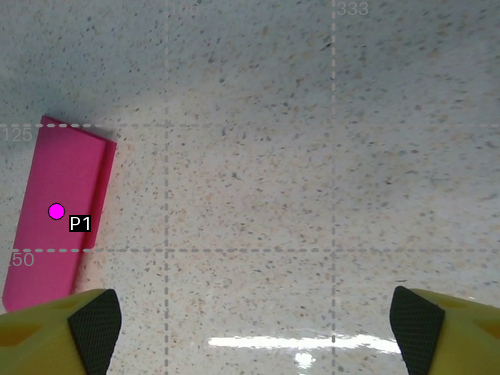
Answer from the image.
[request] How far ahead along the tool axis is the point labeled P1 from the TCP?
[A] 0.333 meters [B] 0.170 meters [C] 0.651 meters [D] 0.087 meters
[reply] [B]
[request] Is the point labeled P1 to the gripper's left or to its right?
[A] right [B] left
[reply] [B]
